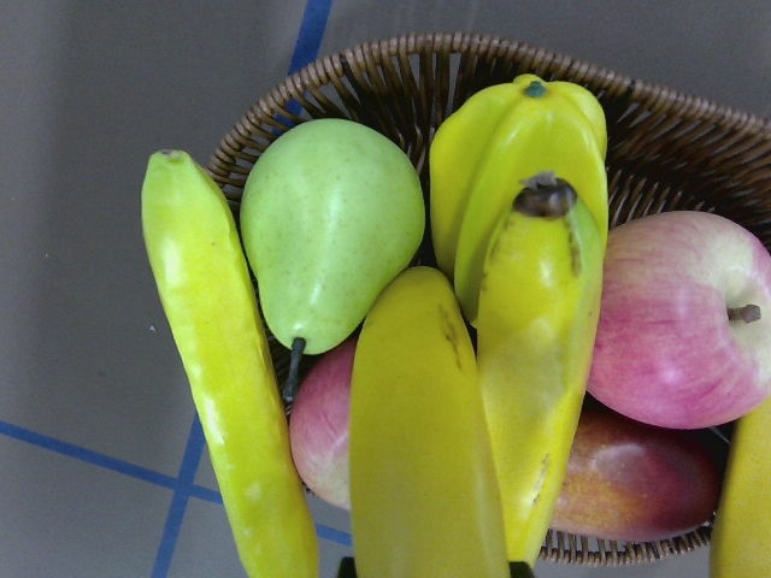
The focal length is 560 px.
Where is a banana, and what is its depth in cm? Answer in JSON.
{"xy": [542, 282], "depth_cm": 15.7}
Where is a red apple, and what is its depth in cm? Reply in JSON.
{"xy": [681, 361], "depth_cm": 18.8}
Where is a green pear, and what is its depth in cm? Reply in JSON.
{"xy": [333, 211], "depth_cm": 19.4}
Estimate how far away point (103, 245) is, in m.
0.280
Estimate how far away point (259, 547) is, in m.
0.227
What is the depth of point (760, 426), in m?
0.227
